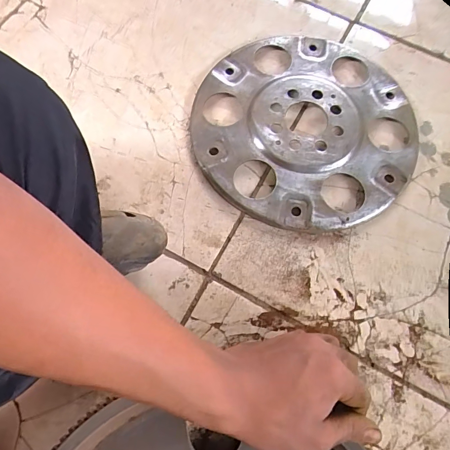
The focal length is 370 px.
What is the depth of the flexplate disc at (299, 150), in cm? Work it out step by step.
Edge pixels: (190, 134), (418, 134)
Real size ~ 27.1 cm
Apparent size = 418 - 190 = 228 px
Distance = focal length * real size / apparent size = 370 * 27.1 / 228 = 44.0 cm
